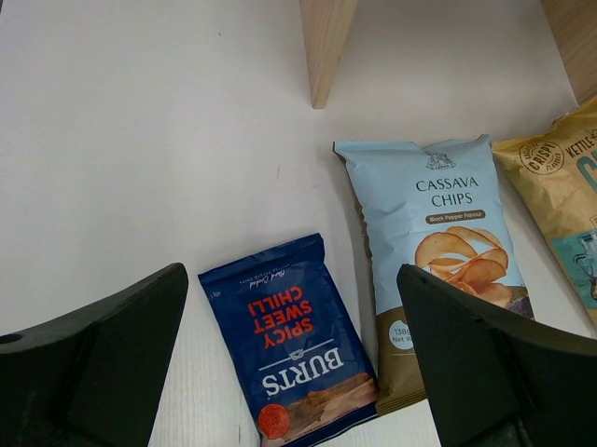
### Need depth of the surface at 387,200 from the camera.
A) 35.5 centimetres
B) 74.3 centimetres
A

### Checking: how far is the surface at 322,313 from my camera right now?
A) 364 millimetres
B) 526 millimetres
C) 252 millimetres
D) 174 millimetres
A

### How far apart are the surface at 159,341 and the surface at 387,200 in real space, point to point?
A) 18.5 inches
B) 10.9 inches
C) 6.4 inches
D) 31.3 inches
B

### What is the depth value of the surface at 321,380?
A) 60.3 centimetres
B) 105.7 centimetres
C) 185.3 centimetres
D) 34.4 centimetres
D

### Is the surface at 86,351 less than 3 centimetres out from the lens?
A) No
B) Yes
A

